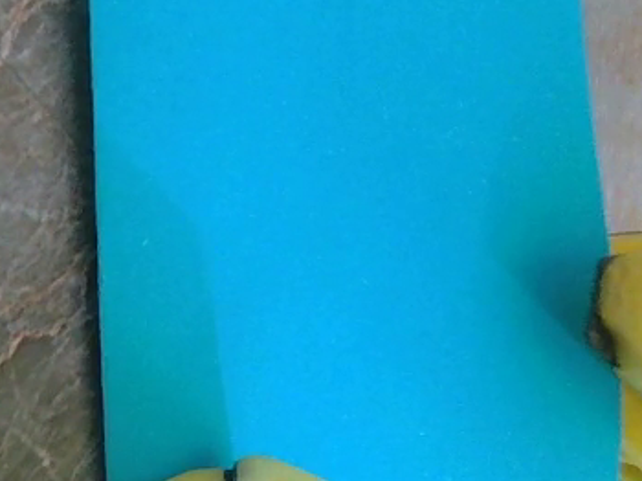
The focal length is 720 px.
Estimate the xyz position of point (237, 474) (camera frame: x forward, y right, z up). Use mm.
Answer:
(85, -10, -28)

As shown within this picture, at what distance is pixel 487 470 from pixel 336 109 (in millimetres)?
61

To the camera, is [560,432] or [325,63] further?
[560,432]

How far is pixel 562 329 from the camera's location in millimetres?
125

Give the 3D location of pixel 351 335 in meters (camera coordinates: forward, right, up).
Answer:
(0.102, 0.004, -0.013)

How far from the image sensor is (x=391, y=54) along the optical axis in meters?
0.10

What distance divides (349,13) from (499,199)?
40 mm

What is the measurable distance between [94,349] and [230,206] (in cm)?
2.3

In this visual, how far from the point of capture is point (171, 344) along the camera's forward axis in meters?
0.08

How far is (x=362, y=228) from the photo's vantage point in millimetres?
102

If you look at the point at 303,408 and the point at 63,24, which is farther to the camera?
the point at 303,408

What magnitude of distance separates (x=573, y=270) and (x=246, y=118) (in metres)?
0.07

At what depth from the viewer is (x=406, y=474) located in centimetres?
10.8

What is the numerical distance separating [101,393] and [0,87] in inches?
1.40

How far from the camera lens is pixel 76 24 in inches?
2.71

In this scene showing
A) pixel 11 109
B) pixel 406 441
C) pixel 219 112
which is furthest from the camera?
pixel 406 441

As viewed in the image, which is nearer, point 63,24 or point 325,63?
point 63,24

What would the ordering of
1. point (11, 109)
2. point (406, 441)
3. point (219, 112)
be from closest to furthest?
point (11, 109) → point (219, 112) → point (406, 441)

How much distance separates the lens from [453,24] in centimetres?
11.1

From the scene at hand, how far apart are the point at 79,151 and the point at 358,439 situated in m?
0.06

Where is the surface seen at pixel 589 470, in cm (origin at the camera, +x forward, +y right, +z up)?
(12.7, 4.5, -3.9)

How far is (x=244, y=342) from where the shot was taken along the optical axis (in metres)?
0.09

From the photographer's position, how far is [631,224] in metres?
0.47
